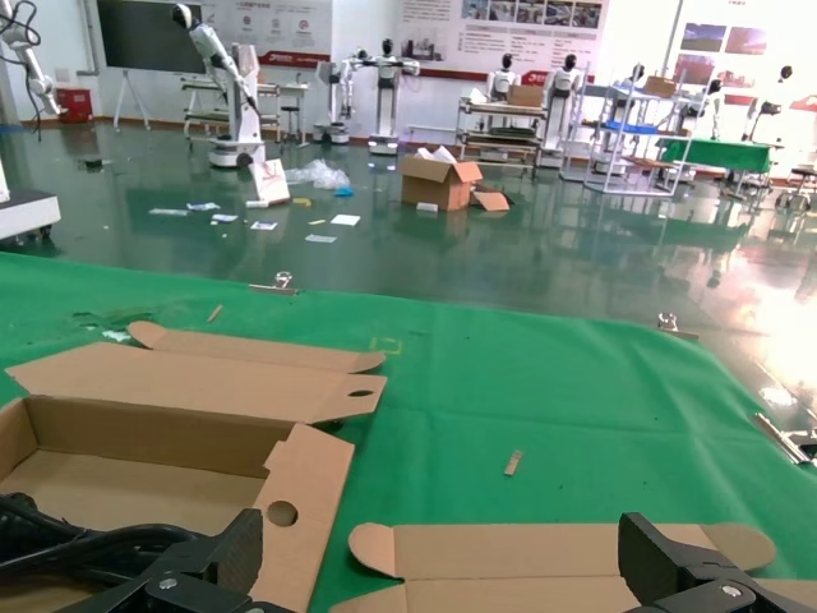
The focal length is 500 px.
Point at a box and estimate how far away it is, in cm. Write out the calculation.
Pixel: (435, 181)
Edge pixels: (402, 180), (469, 187)
Span in pixels = sqrt((469 - 402)^2 + (187 - 180)^2) = 67 px
Physical span ≈ 54.7 cm
Depth = focal length * physical span / span in pixels = 500 * 54.7 / 67 = 408.2 cm
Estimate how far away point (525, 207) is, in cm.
422.5
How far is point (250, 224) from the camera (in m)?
3.39
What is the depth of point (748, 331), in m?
2.46
